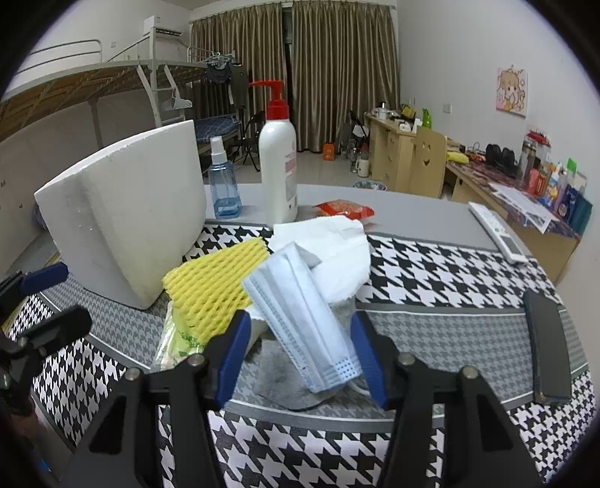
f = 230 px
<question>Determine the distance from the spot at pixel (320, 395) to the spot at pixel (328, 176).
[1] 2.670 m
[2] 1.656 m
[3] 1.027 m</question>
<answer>[1]</answer>
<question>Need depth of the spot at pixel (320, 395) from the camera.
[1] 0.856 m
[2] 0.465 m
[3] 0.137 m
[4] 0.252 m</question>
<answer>[3]</answer>
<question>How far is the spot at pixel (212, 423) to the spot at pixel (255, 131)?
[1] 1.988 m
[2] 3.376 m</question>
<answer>[2]</answer>
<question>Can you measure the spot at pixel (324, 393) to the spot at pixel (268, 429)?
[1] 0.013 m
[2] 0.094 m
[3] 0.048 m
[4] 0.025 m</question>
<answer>[3]</answer>
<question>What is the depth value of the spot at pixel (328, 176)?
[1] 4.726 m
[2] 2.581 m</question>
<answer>[2]</answer>
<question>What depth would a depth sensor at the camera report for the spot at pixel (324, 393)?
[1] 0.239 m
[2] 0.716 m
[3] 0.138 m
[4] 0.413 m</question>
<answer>[3]</answer>
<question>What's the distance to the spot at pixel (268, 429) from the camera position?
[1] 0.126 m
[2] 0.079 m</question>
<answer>[1]</answer>
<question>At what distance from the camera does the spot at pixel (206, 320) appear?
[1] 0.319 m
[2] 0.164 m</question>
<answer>[2]</answer>
